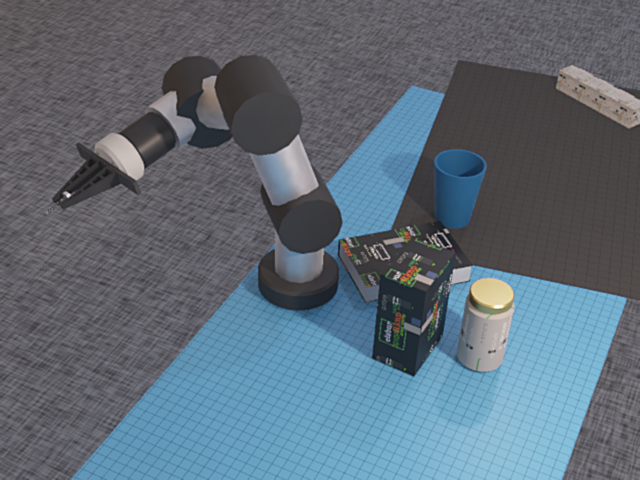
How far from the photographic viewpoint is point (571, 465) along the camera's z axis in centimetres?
198.6

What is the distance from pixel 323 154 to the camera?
2.866 meters

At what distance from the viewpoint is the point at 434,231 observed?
5.005ft

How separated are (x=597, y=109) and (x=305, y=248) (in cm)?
82.6

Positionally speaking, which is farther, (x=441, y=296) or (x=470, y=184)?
(x=470, y=184)

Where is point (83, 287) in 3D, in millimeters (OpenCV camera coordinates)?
(-570, 114, 2359)

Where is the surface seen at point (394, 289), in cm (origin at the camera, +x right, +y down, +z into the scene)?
(9.5, 6.3, 125.2)

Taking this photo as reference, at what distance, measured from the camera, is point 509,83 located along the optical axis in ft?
6.496

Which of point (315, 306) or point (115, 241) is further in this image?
point (115, 241)

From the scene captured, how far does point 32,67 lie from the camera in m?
3.213

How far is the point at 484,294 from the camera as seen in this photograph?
127.5 centimetres

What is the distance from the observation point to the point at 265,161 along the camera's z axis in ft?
4.174

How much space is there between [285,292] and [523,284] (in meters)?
0.368

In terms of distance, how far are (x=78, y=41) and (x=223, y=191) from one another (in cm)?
103.6

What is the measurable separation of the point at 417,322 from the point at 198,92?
415 millimetres

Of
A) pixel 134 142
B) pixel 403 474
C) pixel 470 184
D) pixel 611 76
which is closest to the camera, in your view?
pixel 403 474

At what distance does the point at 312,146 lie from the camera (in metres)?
2.898
